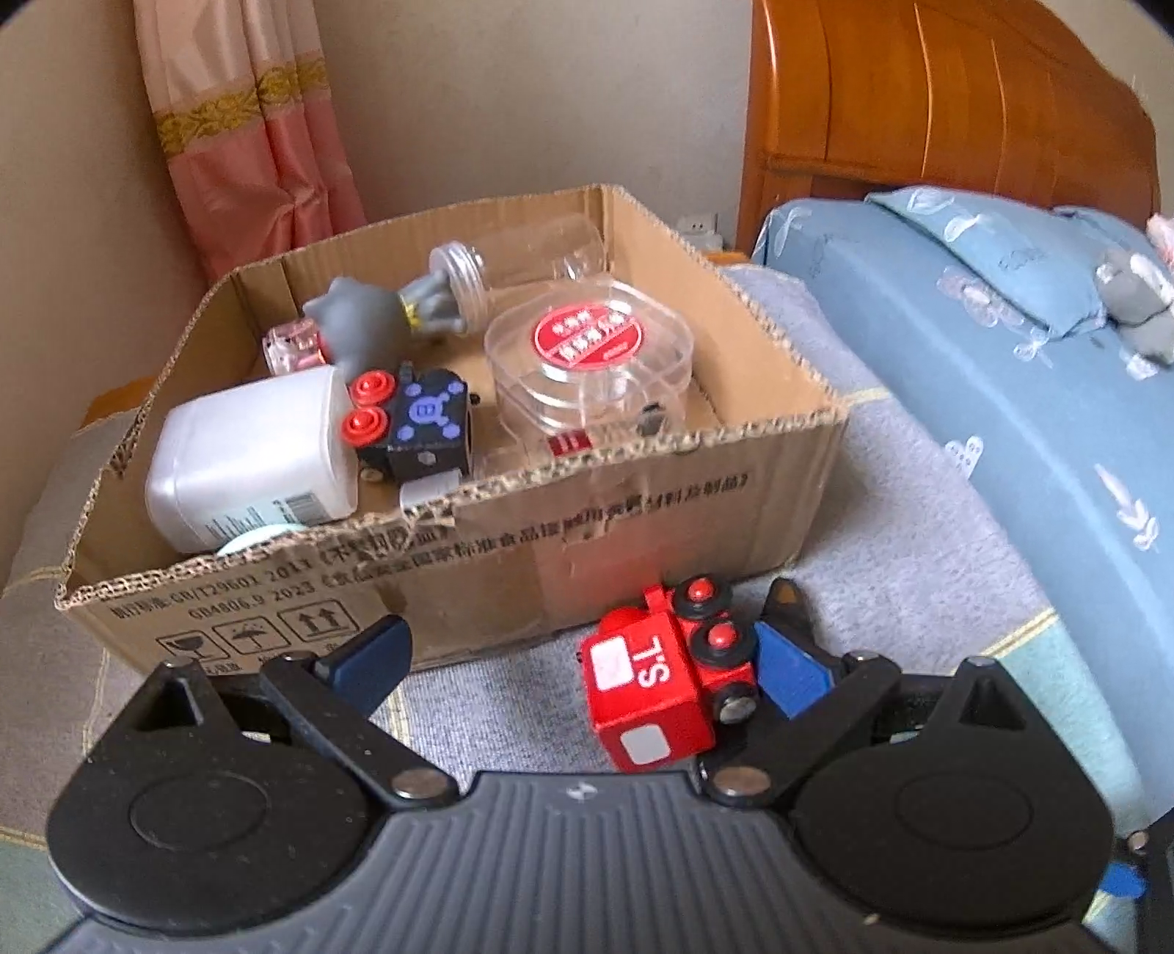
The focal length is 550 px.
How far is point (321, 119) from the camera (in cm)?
54.2
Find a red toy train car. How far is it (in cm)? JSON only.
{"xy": [654, 684], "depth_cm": 13.9}
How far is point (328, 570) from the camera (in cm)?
12.8
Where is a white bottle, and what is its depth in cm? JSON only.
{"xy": [248, 455], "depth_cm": 17.4}
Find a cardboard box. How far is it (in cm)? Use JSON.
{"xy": [513, 536], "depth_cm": 13.7}
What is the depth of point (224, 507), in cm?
17.2
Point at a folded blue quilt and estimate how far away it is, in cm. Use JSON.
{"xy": [992, 409], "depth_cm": 45.6}
